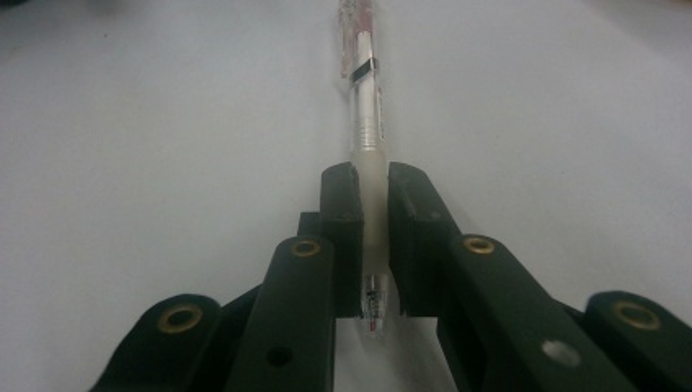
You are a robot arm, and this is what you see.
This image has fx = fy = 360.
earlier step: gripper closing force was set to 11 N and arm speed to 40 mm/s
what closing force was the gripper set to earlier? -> the gripper's closing force was set to 11 N.
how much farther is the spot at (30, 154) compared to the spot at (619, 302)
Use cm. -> 6.9 centimeters
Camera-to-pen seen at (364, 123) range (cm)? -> 9.7 centimeters
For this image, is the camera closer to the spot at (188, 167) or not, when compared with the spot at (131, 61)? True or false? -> True
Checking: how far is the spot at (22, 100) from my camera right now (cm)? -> 14.4 centimeters
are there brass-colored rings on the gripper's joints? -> yes, there are brass-colored rings on the joints.
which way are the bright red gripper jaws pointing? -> the jaws are black, pointing up the image
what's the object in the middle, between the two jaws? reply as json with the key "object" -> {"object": "pen"}
